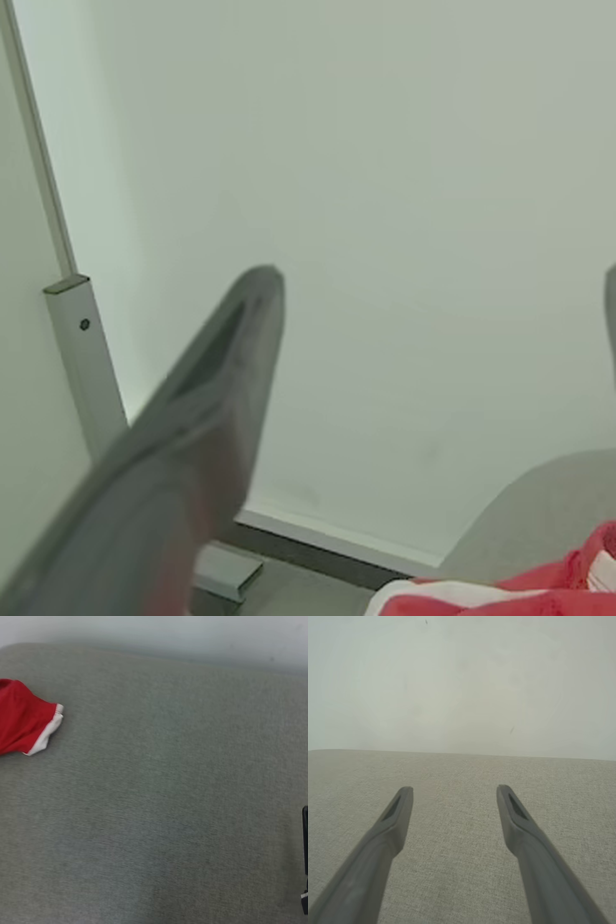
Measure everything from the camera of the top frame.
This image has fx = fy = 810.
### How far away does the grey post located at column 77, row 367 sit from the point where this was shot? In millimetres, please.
903

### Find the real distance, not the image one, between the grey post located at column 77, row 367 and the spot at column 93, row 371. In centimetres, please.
2.1

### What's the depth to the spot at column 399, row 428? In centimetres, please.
78.6

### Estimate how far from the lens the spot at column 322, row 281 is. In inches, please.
30.8

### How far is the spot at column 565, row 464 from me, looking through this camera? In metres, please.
0.526

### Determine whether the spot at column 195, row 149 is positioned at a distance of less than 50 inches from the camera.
Yes

